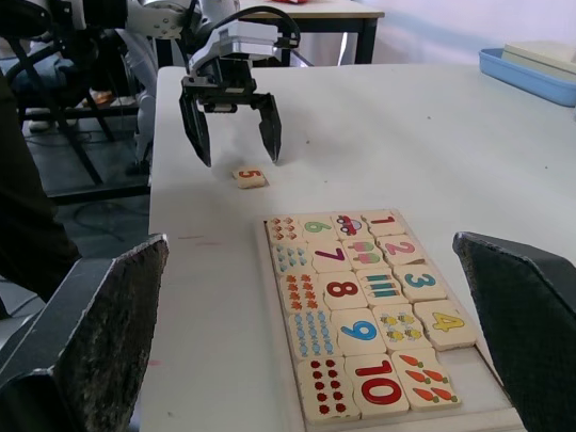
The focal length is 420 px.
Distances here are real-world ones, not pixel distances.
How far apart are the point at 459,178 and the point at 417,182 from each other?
47mm

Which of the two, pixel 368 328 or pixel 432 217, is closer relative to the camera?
pixel 368 328

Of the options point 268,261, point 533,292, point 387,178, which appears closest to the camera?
point 533,292

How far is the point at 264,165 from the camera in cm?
44.2

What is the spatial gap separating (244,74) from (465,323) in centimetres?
30.3

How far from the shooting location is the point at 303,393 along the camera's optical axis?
0.218 meters

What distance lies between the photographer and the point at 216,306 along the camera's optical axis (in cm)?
27.3

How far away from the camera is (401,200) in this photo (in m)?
0.393

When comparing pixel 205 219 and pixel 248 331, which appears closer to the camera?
pixel 248 331

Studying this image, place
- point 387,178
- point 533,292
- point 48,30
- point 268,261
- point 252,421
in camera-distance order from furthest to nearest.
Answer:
point 387,178 → point 48,30 → point 268,261 → point 252,421 → point 533,292

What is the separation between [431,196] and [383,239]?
0.099m

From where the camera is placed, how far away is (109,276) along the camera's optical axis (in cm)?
6.9

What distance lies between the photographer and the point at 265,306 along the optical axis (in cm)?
27.4

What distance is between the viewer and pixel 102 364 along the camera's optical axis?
0.064 m

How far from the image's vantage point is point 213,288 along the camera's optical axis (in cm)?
28.7

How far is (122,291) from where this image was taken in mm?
73

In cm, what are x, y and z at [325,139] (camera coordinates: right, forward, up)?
(4.5, 50.4, 9.3)

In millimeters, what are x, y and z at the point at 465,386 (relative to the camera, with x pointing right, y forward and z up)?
(97, 227, -93)

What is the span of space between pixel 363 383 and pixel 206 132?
0.298m

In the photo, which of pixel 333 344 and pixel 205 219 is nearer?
pixel 333 344

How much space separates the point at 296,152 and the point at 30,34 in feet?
0.908

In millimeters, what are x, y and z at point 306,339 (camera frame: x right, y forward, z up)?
(11, 247, -74)

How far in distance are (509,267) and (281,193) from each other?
321mm
